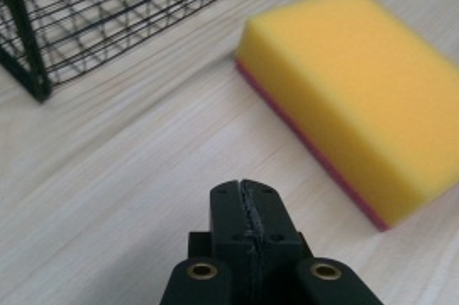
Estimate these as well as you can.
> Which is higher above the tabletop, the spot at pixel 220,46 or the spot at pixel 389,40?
the spot at pixel 389,40
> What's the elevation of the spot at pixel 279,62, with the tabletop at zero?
roughly 24 millimeters
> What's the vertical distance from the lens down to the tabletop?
roughly 136 millimeters
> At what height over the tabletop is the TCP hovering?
roughly 34 millimeters
